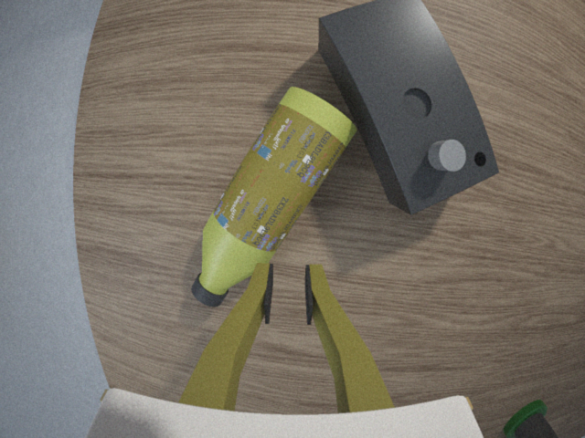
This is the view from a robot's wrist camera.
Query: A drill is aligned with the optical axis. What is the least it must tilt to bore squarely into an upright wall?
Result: 78 deg
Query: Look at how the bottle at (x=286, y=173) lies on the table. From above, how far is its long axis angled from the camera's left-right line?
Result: 57 deg
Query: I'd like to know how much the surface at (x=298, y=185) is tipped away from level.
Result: 34 deg
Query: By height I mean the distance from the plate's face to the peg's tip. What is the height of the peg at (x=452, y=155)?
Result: 0.7 inches
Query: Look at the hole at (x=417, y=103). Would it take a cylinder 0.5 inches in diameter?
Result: yes
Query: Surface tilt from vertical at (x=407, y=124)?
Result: 90 deg
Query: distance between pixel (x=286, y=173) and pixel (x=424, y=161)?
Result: 3.6 inches
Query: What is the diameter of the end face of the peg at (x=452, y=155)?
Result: 0.8 inches
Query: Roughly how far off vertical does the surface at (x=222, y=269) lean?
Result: 65 deg
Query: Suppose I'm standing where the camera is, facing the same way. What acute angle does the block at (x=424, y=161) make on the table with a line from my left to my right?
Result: 65 deg
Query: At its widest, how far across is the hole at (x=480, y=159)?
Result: 0.4 inches
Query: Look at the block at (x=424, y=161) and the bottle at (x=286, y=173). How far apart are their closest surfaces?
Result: 0.3 inches
